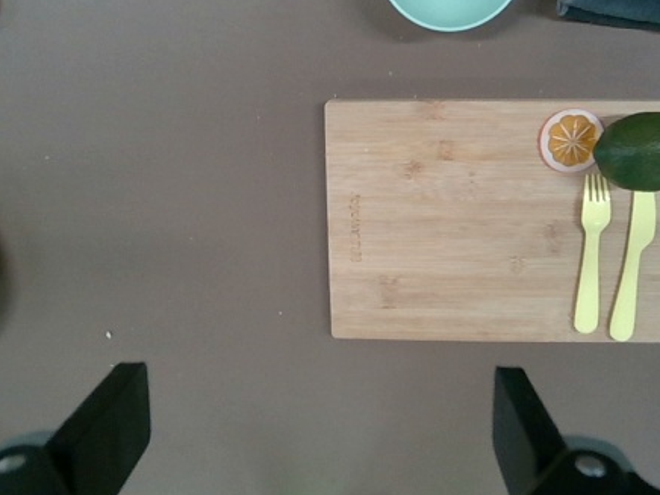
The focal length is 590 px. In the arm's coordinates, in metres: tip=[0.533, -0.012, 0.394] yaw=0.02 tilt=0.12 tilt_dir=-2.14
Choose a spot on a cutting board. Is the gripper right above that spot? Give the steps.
Cutting board: pixel (457, 236)
Going straight down, the gripper lands at: (378, 141)
Offset right in the image ~ 0.075 m
Offset up in the image ~ -0.094 m
Image right, in the arm's axes = (cos(yaw), sin(yaw)) = (cos(0.02), sin(0.02)) = (1.000, 0.020)
Image up, in the arm's axes = (-sin(yaw), cos(yaw)) = (-0.020, 1.000)
Move = offset right * image right + offset up * image up = 0.075 * (1.000, 0.020) + (-0.094) * (-0.020, 1.000) = (0.077, -0.092) m
New position = tip + move = (0.533, -0.012) + (0.077, -0.092) = (0.610, -0.104) m
Distance to move = sqrt(0.077**2 + (-0.092)**2) = 0.120 m
Lined up (within 0.02 m)? 0.120 >= 0.02, so no
